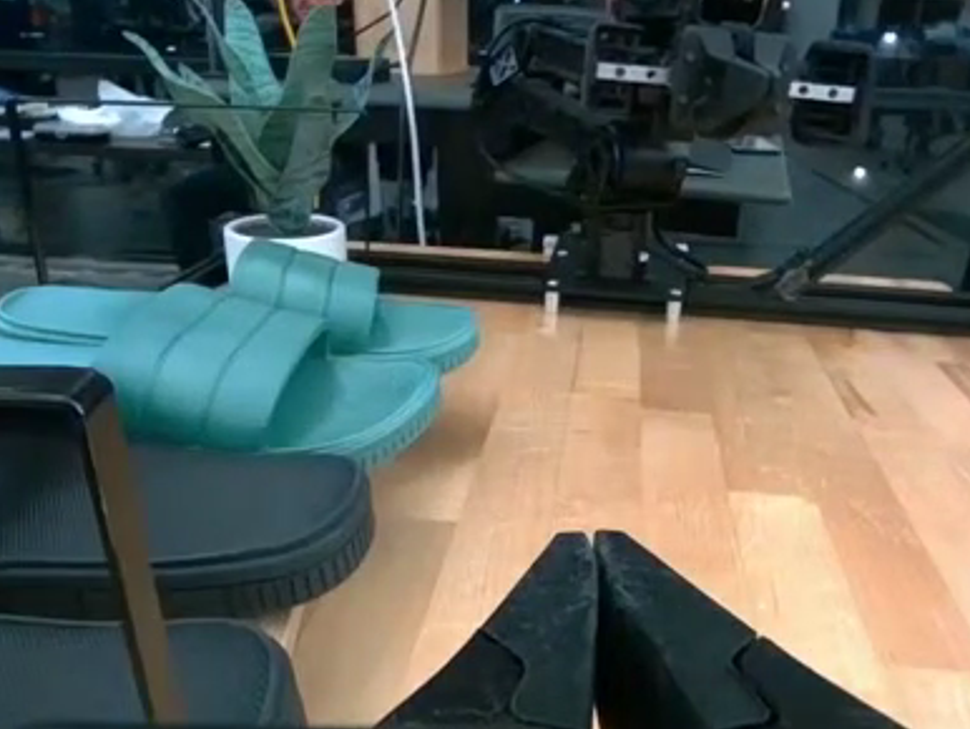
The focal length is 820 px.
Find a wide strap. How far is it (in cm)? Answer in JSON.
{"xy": [295, 280], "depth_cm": 41.4}
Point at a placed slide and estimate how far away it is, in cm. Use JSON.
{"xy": [227, 378], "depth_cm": 33.8}
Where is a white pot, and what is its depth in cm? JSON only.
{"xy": [327, 232], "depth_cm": 68.6}
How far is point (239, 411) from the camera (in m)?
0.332
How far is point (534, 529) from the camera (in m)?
0.424
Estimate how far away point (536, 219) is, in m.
1.053
